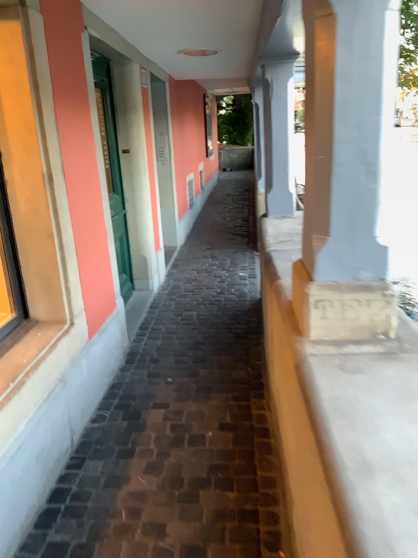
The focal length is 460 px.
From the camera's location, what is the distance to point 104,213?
9.46 feet

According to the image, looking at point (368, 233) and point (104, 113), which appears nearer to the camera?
point (368, 233)

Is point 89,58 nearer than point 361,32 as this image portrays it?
No

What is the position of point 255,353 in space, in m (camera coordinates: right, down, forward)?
(0.30, 0.52, 3.03)

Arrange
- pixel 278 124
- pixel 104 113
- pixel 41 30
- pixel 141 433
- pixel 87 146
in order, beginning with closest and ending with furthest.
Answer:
pixel 41 30, pixel 141 433, pixel 87 146, pixel 278 124, pixel 104 113

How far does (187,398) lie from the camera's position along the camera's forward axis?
2.53 metres

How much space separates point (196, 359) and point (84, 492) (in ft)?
4.00

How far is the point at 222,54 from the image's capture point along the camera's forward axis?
164 inches

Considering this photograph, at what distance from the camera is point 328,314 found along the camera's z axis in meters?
1.47

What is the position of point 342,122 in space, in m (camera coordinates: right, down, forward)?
(0.39, -0.44, 1.35)

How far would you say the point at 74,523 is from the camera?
1.73 meters

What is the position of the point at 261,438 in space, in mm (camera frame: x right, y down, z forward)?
(248, 771, 2170)

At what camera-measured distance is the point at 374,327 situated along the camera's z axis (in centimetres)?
148

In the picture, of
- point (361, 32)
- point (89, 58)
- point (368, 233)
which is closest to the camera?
point (361, 32)

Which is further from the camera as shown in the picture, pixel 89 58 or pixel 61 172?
pixel 89 58

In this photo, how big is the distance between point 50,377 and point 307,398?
3.96ft

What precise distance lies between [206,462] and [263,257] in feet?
3.62

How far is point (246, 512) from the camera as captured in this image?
1.74 m

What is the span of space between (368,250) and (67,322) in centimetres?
144

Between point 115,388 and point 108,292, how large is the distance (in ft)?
1.93

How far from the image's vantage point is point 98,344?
2576 mm

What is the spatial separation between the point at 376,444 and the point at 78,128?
6.90 ft

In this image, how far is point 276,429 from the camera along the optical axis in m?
1.71
